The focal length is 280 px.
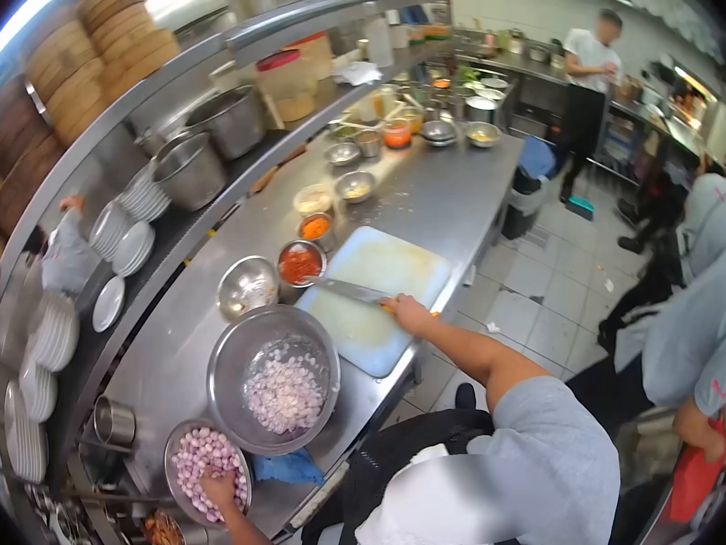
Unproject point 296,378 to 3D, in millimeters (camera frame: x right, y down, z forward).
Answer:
(-178, 283, 696)

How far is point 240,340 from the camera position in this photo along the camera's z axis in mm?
707

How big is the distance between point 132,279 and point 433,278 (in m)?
0.710

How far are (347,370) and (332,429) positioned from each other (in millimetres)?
173

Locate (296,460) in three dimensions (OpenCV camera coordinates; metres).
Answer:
(-0.170, 0.481, 0.586)

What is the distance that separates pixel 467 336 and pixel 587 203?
201.2cm

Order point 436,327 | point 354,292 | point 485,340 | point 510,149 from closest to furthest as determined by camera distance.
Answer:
point 485,340 < point 436,327 < point 354,292 < point 510,149

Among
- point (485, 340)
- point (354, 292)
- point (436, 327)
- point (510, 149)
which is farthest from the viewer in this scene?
point (510, 149)

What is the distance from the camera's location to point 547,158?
1.284 m

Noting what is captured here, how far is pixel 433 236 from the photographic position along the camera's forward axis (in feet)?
2.884

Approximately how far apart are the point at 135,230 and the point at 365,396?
0.635 metres

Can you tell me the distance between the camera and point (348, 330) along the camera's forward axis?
73.8cm

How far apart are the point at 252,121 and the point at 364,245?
48.1 cm

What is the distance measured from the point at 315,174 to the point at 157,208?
87.0cm

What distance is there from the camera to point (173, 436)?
0.553 metres

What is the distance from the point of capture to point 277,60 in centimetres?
43.1

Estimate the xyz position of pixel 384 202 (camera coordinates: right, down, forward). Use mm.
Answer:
(77, -249, 982)

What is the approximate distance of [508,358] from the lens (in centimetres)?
37.4

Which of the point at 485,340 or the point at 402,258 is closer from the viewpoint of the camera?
the point at 485,340

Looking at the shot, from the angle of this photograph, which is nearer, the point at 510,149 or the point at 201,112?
the point at 201,112

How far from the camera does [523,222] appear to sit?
1670 millimetres

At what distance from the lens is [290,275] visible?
34.06 inches

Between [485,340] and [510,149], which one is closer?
[485,340]
